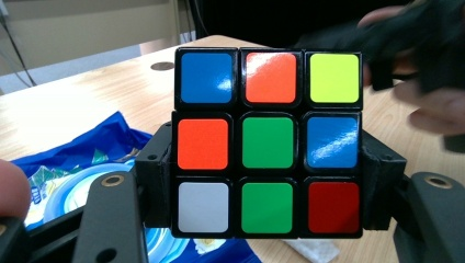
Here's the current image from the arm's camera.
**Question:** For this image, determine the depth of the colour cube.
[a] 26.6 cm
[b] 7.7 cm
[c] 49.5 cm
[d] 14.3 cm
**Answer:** b

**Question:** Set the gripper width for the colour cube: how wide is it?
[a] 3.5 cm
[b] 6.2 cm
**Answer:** b

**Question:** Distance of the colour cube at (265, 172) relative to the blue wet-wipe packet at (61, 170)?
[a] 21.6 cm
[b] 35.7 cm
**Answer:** a

